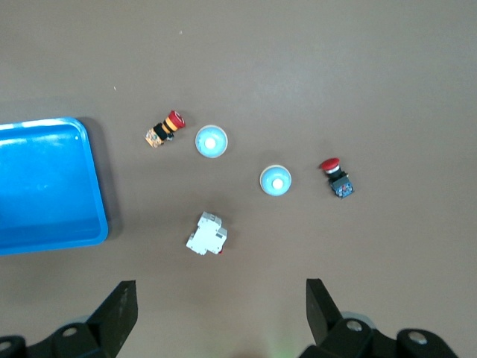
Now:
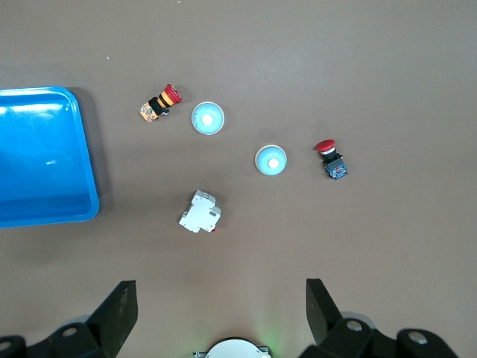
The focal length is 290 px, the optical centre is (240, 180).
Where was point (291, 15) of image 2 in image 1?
[289, 38]
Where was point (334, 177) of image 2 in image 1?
[340, 195]
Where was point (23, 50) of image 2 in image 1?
[37, 85]
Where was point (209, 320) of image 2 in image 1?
[219, 343]
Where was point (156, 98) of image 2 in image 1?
[161, 124]
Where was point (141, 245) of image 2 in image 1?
[150, 267]
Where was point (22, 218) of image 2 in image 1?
[35, 243]
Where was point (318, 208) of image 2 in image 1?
[326, 227]
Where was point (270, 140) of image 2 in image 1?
[273, 160]
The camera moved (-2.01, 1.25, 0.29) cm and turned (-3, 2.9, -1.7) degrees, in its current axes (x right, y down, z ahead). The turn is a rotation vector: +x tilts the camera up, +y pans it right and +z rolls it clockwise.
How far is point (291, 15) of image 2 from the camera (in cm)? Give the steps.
In image 1: (289, 38)
Lens distortion: small
With the camera's turn undone = (289, 38) rotated by (3, -2.9, 1.7) degrees = (280, 21)
Disparity in x = 280 - 291 = -11 px
Pixels from centre = 280 - 240 = 40 px
Depth = (focal length × move right - pixels from centre × move ahead) / disparity = (290 × (-2.01) - 40 × 0.29) / (-11) = (-582.9 - 11.6) / (-11) = -594.5 / (-11) = 54.0 cm
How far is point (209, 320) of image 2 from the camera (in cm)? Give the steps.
In image 1: (219, 343)
Lens distortion: small
With the camera's turn undone = (219, 343) rotated by (3, -2.9, 1.7) degrees = (200, 323)
Disparity in x = 200 - 209 = -9 px, too small to triangulate
Depth by eye ≈ 70.2 cm
